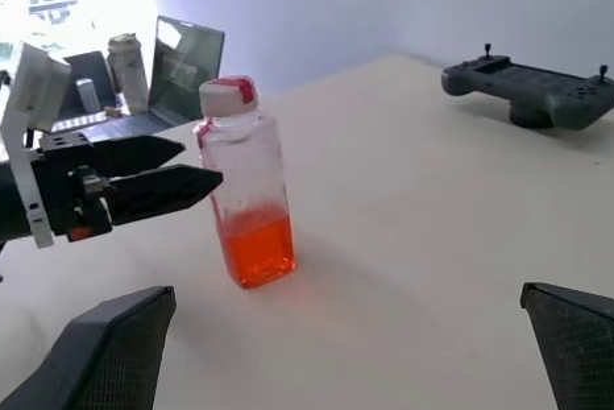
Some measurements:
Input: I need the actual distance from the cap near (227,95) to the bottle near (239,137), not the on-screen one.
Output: 29 millimetres
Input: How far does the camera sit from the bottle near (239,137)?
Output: 358 millimetres
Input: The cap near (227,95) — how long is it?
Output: 41 millimetres
